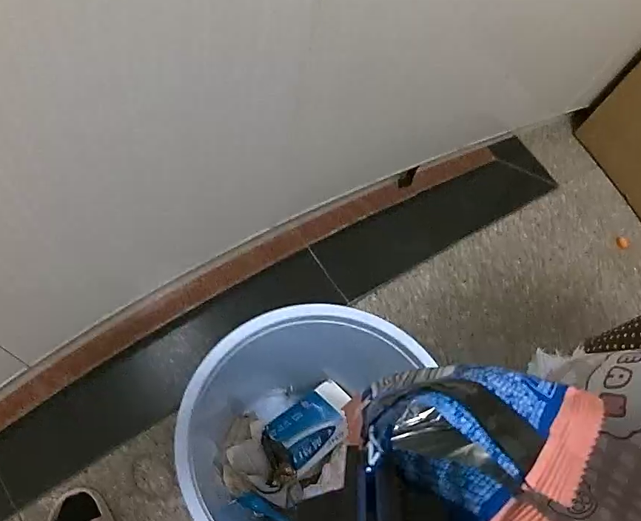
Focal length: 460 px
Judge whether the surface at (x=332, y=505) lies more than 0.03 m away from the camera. yes
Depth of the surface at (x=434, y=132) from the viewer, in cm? About 67.1 cm.
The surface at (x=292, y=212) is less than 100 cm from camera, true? yes
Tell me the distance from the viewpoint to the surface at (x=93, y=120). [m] 0.295 m from the camera.
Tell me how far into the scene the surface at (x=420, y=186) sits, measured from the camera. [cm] Depth: 82.2 cm.
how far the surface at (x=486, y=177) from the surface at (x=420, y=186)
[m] They're about 0.164 m apart.
